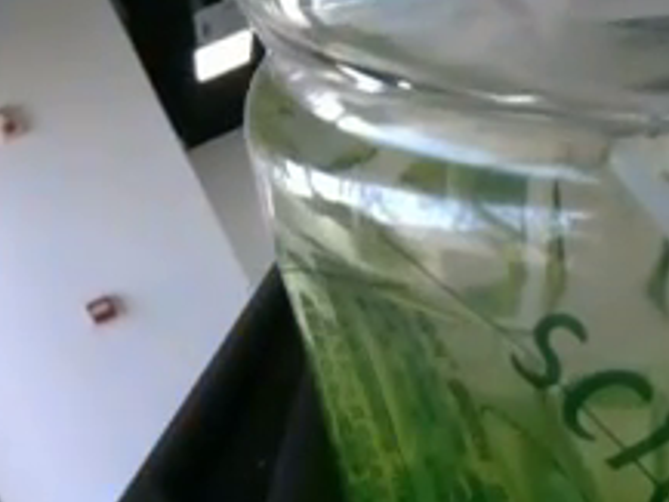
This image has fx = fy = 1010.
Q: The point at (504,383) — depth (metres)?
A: 0.074 m
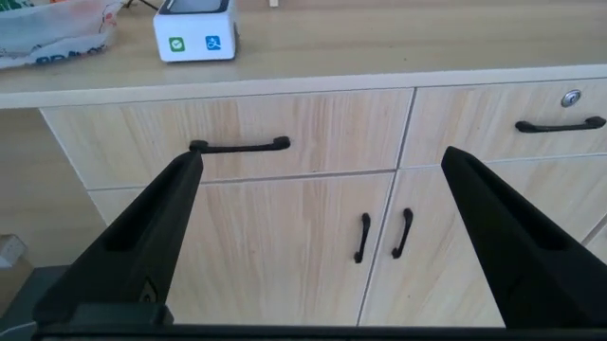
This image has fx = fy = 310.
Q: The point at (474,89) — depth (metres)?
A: 0.424 m
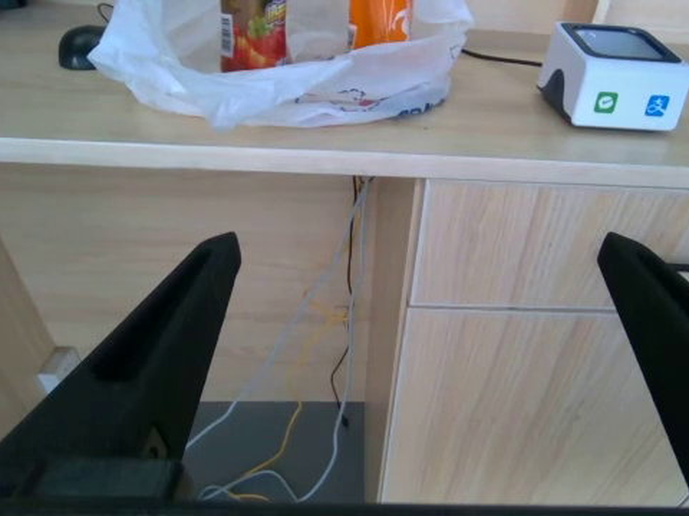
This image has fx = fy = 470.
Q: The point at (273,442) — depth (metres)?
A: 1.149 m
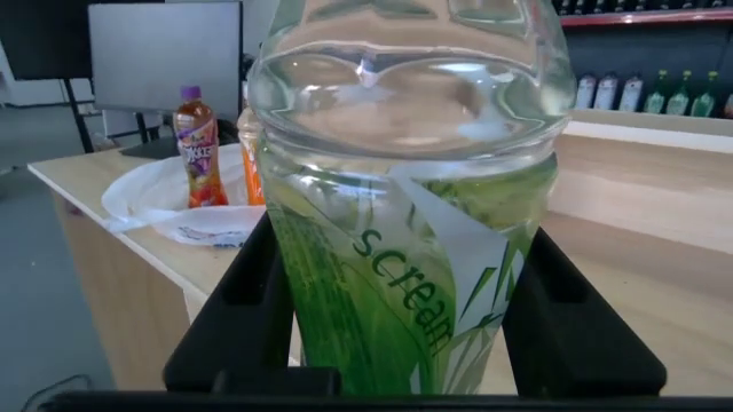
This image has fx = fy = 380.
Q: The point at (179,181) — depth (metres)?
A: 0.664 m
